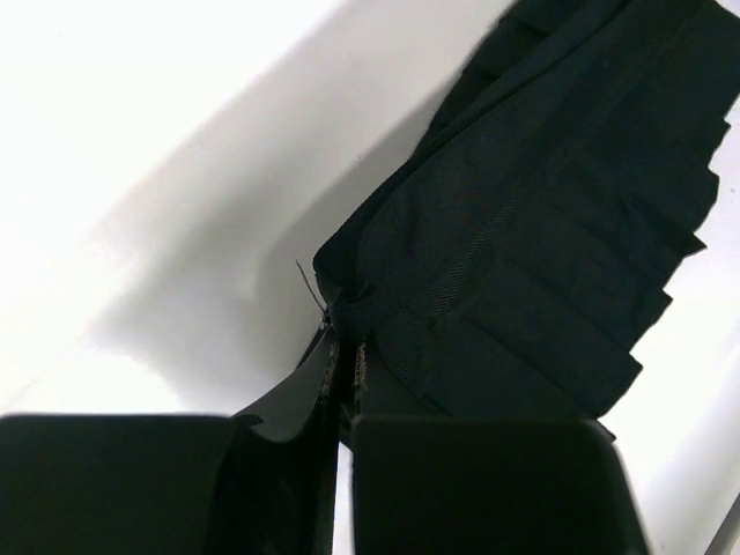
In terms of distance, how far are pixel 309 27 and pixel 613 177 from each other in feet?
0.804

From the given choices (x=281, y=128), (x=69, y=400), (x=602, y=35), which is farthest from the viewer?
(x=602, y=35)

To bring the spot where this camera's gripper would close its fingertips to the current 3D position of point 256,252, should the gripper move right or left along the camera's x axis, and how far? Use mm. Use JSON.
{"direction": "left", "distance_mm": 60}

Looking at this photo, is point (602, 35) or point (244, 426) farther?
point (602, 35)

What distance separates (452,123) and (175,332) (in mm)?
213

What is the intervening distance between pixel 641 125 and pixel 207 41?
0.322m

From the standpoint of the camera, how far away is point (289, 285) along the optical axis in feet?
0.882

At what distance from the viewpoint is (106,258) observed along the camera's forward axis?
23.7cm

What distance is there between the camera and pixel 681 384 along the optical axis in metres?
0.377

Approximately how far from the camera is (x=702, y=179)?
376mm

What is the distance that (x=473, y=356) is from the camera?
0.303 meters

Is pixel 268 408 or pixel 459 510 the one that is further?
pixel 268 408

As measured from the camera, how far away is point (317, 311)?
0.274 metres

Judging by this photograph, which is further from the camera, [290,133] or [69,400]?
[290,133]

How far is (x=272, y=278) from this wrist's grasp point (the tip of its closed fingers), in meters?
0.128

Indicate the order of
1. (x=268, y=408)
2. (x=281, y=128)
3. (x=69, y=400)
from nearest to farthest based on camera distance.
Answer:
(x=268, y=408) < (x=69, y=400) < (x=281, y=128)

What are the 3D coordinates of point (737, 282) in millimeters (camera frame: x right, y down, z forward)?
(327, 1, 400)

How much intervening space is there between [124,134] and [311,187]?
0.104 meters

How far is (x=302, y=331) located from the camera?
0.891 feet

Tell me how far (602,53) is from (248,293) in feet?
1.011

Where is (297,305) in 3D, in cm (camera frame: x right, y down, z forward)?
(-4.3, 1.4, 27.0)

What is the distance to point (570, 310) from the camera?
0.329 m

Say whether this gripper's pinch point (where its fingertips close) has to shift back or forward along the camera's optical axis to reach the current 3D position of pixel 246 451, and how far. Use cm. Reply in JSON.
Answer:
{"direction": "back", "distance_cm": 11.0}

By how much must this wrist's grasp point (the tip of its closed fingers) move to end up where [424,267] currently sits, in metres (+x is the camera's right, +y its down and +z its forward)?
(0.040, -0.026, 0.136)

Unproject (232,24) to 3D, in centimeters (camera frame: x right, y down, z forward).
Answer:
(-7.8, -14.7, 25.8)

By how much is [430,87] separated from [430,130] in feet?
0.096

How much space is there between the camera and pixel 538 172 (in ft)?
1.057
